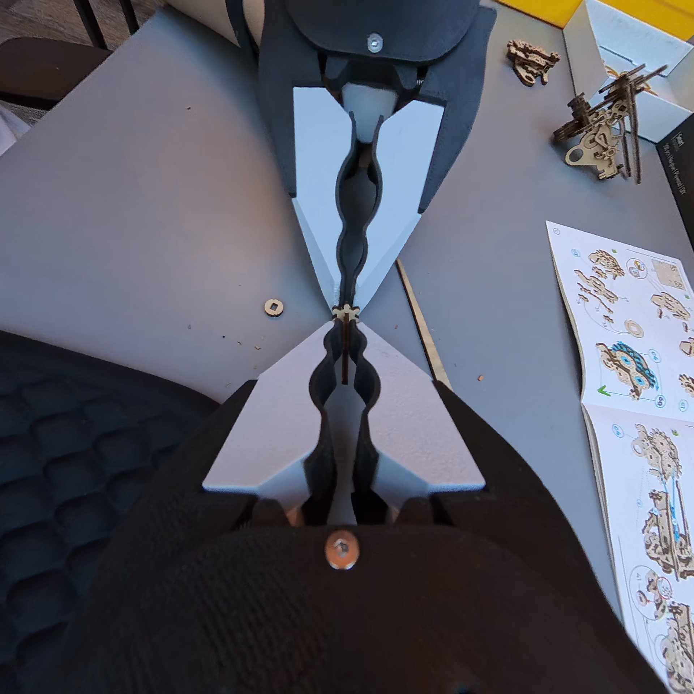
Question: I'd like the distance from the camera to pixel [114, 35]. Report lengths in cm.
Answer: Roughly 116.9 cm.

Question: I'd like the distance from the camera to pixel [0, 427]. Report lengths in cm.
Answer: Roughly 10.4 cm.

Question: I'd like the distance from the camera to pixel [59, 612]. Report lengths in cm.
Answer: Roughly 9.1 cm.

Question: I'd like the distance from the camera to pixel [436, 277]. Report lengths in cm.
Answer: Roughly 19.6 cm.

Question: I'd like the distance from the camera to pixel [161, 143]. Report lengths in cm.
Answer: Roughly 18.6 cm.

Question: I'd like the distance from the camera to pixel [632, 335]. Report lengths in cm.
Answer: Roughly 20.9 cm.

